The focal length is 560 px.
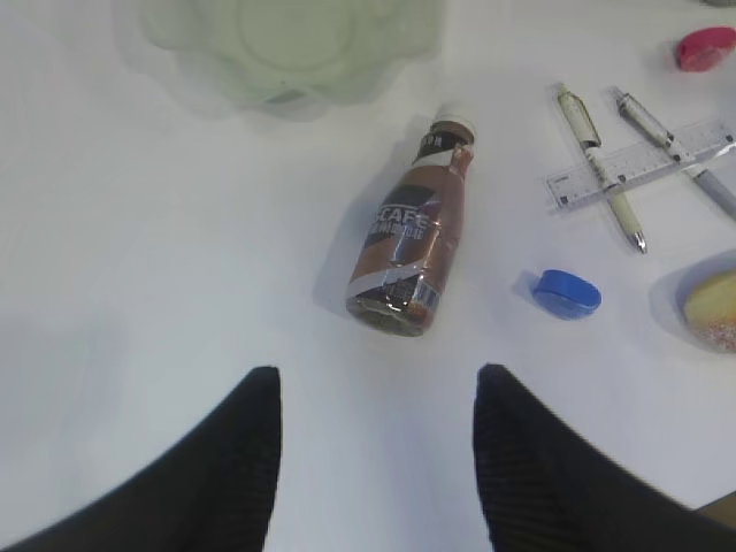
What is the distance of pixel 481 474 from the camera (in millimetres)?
114

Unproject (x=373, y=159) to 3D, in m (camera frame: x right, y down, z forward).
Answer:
(0.003, -0.074, 0.425)

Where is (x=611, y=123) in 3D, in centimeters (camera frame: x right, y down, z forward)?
(19.2, -10.6, 45.3)

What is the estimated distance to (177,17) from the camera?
1.346ft

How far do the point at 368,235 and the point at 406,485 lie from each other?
0.16m

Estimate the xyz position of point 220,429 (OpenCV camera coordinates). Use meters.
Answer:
(-0.024, 0.027, 0.090)

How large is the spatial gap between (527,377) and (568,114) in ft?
0.68

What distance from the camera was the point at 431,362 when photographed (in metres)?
0.39

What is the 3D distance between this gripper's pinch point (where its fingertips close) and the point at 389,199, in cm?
26.0

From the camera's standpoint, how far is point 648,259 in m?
0.42

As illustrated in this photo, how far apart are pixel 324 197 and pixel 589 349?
8.49 inches

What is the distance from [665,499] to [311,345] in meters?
0.32

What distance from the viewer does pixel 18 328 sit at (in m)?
0.37

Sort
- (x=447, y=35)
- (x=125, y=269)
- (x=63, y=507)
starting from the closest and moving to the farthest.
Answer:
(x=63, y=507)
(x=125, y=269)
(x=447, y=35)

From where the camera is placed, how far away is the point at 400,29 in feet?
1.50

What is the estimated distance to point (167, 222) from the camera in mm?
396

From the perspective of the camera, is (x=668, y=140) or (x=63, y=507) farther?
(x=668, y=140)

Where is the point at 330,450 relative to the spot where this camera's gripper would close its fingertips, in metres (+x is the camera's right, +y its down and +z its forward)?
(-0.027, 0.091, 0.242)

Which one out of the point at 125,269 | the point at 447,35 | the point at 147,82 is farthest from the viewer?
the point at 447,35

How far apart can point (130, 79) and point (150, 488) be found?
1.358 feet

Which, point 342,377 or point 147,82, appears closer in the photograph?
point 342,377

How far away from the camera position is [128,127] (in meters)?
0.41

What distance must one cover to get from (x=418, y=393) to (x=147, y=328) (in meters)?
0.18

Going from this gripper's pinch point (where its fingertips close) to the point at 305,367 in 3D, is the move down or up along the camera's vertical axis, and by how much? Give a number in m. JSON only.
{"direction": "down", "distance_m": 0.041}

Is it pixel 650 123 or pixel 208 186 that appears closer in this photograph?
pixel 208 186

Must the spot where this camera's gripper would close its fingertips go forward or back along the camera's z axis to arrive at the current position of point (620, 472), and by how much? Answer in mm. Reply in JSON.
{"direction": "back", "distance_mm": 40}

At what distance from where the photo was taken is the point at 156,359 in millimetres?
368
